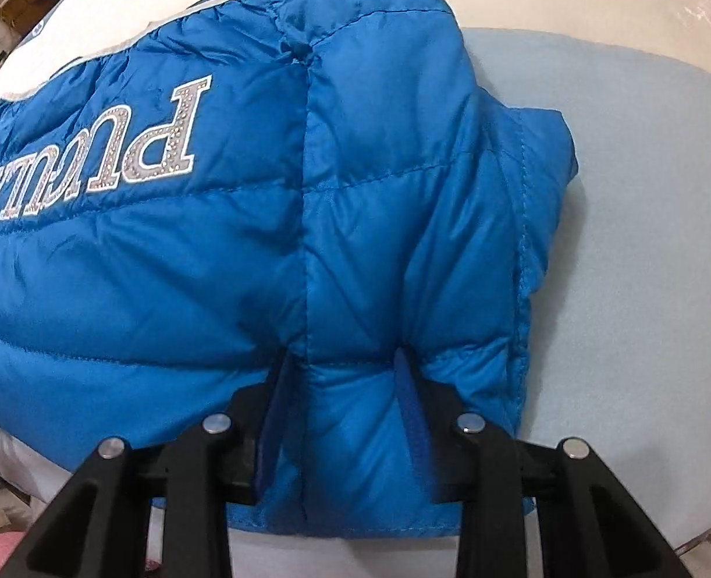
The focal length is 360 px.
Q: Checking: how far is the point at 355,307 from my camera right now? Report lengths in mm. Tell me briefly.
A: The depth is 124 mm.
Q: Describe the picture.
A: A two-fingered black gripper is over a blue quilted garment with silvery lettering, lying on a pale grey surface.
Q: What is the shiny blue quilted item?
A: A puffer garment
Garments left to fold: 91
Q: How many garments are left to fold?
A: 91 garments
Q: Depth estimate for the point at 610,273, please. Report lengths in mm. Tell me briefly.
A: That's 152 mm.
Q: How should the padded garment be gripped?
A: Pinch a thick fold of the fabric gently and lift slowly so the stitching isn't strained.
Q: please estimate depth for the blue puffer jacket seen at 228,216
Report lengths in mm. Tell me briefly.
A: Close to 129 mm.
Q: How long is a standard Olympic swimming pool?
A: 50 metres
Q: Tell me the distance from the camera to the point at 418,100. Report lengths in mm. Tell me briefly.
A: Depth: 121 mm.
